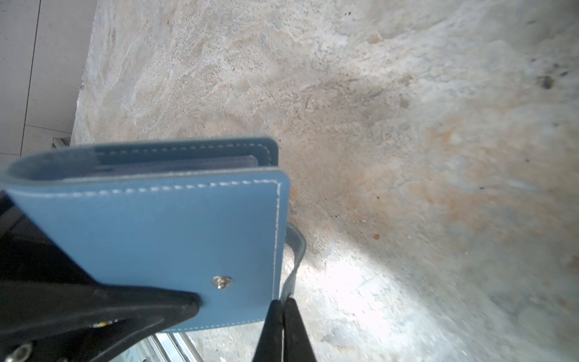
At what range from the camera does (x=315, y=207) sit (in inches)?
6.21

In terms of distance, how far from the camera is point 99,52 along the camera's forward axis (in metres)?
0.318

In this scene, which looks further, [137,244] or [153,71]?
[153,71]

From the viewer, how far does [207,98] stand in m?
0.211

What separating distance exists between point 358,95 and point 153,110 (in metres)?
0.243

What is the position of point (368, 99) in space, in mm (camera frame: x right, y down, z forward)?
(61, -61, 138)

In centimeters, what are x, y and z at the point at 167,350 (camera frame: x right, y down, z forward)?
(-13.7, 17.8, 24.9)

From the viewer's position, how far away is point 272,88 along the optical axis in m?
0.173

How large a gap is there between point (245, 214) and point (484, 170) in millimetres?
133

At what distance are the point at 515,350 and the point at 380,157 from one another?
11.9cm

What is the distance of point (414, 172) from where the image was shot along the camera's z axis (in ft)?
0.414

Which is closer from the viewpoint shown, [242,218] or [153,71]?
[242,218]

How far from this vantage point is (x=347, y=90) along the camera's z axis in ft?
0.473

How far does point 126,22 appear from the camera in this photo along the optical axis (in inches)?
10.99

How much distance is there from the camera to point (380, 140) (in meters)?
0.135

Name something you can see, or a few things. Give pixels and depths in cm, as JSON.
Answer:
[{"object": "silver snap stud", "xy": [222, 282], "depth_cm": 8.8}]

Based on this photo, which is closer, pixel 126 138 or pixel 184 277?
pixel 184 277

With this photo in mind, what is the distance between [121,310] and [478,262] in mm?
178
